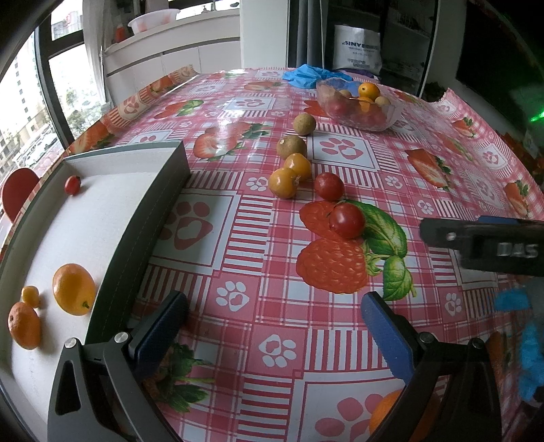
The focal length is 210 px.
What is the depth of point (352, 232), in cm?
12.9
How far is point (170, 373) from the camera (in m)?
0.086
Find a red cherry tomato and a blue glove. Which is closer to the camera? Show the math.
Red cherry tomato: pixel (327, 184), depth ~ 14.8 cm
Blue glove: pixel (305, 77), depth ~ 34.4 cm
Depths: 14.8 < 34.4
Closer: red cherry tomato
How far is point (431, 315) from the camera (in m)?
0.103
